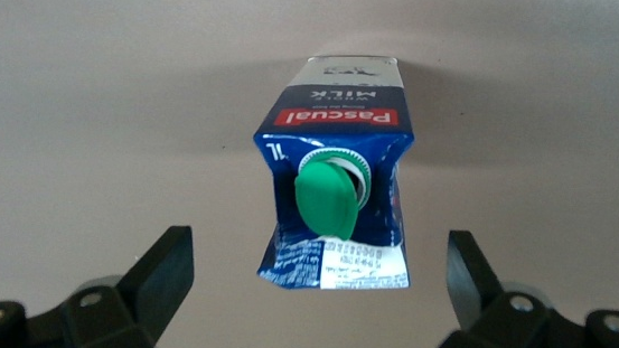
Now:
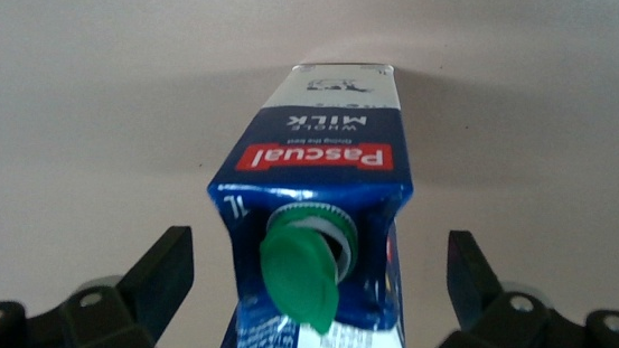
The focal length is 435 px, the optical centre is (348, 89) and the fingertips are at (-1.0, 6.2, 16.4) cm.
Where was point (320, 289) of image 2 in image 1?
[344, 208]
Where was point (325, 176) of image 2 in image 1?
[344, 129]
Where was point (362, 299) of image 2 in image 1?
[373, 224]
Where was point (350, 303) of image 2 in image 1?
[364, 228]
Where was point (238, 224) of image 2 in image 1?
[278, 165]
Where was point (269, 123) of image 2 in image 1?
[296, 96]
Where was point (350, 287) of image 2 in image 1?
[364, 214]
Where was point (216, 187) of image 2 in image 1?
[260, 136]
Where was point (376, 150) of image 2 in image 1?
[385, 113]
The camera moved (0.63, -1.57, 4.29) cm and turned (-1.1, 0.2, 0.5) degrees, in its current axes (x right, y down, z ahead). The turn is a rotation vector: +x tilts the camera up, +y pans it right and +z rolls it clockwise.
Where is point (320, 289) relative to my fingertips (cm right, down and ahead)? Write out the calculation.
In image 1: (344, 208)
Lens distortion: small
Without the rotation = (344, 208) rotated by (1.1, -0.2, -0.5) degrees = (344, 199)
Disparity in y = 199 - 289 = -90 px
Pixels from centre = 199 - 89 = 110 px
Depth = (focal length · move down - pixels from centre · move ahead) / disparity = (435 · (-1.57) - 110 · 4.29) / (-90) = (-682.95 - 471.9) / (-90) = -1154.85 / (-90) = 12.8 cm
Right of the camera = (x - centre x) · depth / focal length = (320 - 348) · 12.8 / 435 = -0.8 cm
Down from the camera = (y - centre y) · depth / focal length = (289 - 89) · 12.8 / 435 = 5.9 cm
From the fingertips = (right, down, depth) - fingertips = (-0.8, 5.9, 12.8) - (-1.0, 6.2, 16.4) = (0.2, -0.3, -3.6) cm
Would the fingertips close on that exact spot? maybe
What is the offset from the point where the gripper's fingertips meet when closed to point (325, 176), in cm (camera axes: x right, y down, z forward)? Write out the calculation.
In image 1: (344, 129)
Lens distortion: small
Without the rotation = (344, 129) rotated by (1.1, -0.2, -0.5) degrees = (343, 121)
Disparity in y = 121 - 176 = -55 px
Pixels from centre = 121 - 89 = 32 px
Depth = (focal length · move down - pixels from centre · move ahead) / disparity = (435 · (-1.57) - 32 · 4.29) / (-55) = (-682.95 - 137.28) / (-55) = -820.23 / (-55) = 14.9 cm
Right of the camera = (x - centre x) · depth / focal length = (325 - 348) · 14.9 / 435 = -0.8 cm
Down from the camera = (y - centre y) · depth / focal length = (176 - 89) · 14.9 / 435 = 3.0 cm
From the fingertips = (right, down, depth) - fingertips = (-0.8, 3.0, 14.9) - (-1.0, 6.2, 16.4) = (0.2, -3.2, -1.5) cm
Would the fingertips close on that exact spot? no
